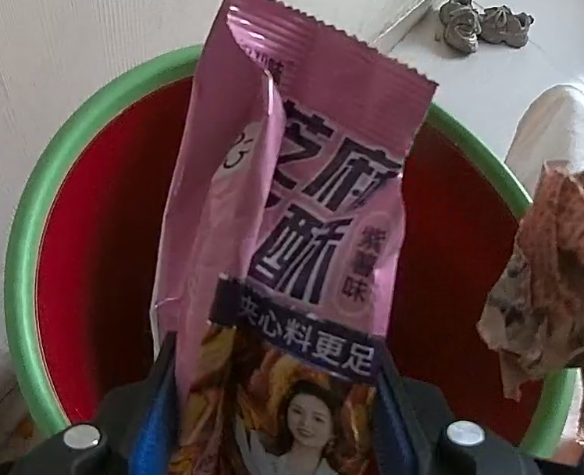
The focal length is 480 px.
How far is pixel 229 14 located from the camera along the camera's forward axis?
0.099m

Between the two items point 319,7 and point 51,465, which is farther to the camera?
point 319,7

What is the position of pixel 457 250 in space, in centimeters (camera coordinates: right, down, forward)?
(9.4, 0.8, 26.4)

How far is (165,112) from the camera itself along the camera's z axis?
228 millimetres

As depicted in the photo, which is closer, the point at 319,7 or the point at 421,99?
the point at 421,99

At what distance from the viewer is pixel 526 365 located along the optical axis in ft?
0.386

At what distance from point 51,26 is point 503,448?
0.296 m

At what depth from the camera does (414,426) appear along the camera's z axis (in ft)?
0.273

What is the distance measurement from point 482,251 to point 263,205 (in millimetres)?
188

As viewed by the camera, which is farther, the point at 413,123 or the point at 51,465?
the point at 413,123

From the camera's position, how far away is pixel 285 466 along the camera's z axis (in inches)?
4.06

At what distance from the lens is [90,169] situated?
8.02 inches

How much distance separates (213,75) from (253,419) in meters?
0.077

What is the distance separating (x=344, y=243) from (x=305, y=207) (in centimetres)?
1.2

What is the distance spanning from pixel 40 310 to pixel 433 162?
21.0cm

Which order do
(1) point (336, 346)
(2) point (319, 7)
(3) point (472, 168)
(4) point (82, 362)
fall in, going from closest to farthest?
(1) point (336, 346), (4) point (82, 362), (3) point (472, 168), (2) point (319, 7)

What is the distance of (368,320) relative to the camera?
9.8 centimetres

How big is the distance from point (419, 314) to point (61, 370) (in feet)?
0.689

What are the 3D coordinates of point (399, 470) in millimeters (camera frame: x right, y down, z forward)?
(20, 42, 79)

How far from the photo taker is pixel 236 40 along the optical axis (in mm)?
99

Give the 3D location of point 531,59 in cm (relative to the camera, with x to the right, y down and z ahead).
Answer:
(63.7, -46.4, 109.9)

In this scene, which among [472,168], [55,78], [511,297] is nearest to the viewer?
[511,297]

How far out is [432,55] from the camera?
1008 millimetres
